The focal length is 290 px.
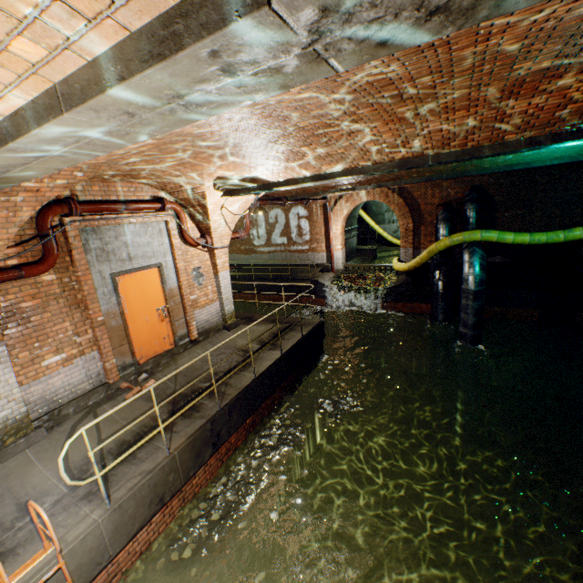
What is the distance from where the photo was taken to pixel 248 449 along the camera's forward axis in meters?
6.86

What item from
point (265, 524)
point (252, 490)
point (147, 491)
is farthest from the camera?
point (265, 524)

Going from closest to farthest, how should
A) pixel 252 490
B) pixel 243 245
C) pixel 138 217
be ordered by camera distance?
pixel 138 217 → pixel 252 490 → pixel 243 245

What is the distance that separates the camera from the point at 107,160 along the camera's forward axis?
4145 mm

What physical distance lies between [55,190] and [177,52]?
4.48m

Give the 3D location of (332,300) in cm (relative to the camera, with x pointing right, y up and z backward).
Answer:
(216, -45, -1520)

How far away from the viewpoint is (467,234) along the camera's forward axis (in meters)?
10.5

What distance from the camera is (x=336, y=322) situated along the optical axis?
15.4m

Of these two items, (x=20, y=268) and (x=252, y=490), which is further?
(x=252, y=490)

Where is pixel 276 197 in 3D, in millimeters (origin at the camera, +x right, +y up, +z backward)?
(-623, 3907, -12078)

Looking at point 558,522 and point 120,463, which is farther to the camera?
point 558,522

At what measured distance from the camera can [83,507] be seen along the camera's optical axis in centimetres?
413

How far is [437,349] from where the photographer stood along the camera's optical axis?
40.4ft

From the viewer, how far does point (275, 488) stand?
26.2ft

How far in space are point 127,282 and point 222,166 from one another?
10.8 ft

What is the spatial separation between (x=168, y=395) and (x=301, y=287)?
10290 mm

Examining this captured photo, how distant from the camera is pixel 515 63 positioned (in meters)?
2.55

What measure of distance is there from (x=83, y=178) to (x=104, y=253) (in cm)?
195

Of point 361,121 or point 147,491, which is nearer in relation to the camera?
point 361,121

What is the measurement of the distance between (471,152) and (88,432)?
26.9 feet

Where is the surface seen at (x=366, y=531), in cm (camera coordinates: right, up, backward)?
(211, -674, -818)

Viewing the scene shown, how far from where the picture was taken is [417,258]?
40.5 feet

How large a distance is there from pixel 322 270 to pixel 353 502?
1124cm
